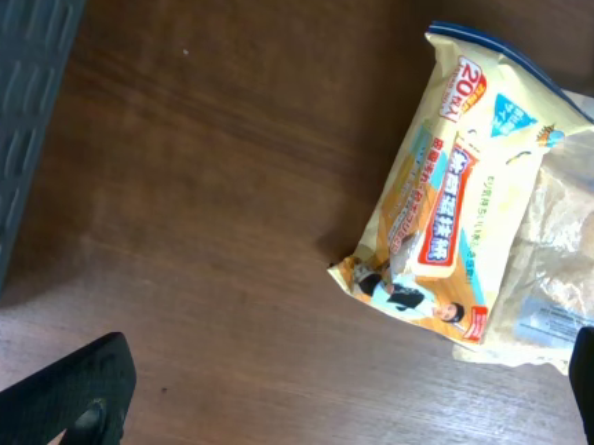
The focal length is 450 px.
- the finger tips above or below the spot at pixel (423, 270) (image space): Below
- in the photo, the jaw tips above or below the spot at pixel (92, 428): Above
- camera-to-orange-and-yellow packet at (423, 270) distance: 29.7 centimetres
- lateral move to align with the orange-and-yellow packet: Right: 4.5 centimetres
